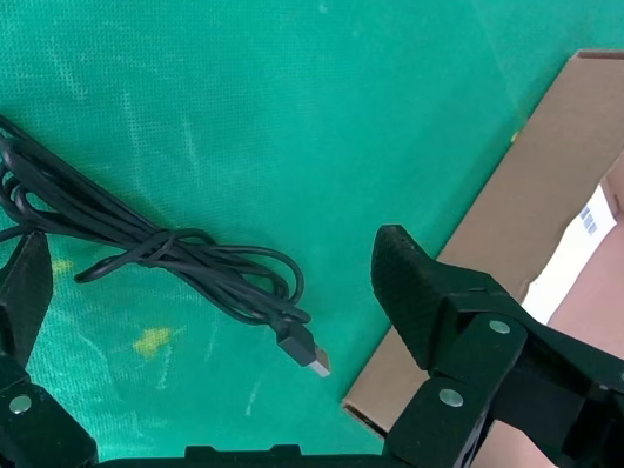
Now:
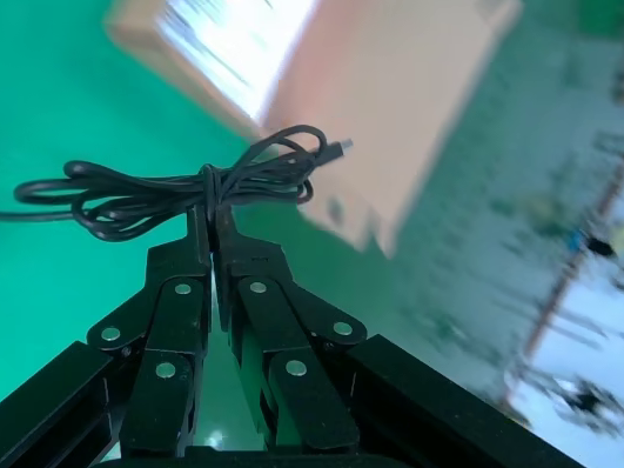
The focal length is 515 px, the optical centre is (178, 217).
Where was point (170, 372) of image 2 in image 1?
on the gripper
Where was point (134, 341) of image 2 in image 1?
on the gripper
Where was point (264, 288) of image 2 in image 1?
on the gripper
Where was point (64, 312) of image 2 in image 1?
out of view
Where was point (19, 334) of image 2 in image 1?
out of view
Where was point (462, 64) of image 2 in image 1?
out of view
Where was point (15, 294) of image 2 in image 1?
out of view
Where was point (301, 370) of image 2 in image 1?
on the gripper
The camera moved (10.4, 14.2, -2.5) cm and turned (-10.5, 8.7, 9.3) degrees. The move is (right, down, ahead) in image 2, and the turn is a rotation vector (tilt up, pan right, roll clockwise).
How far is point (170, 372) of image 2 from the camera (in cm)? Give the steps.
Match in image 1: it moves with the camera, so can't triangulate
Depth ≈ 8.9 cm
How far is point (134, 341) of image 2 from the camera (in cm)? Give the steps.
Match in image 1: it moves with the camera, so can't triangulate
Depth ≈ 9.9 cm
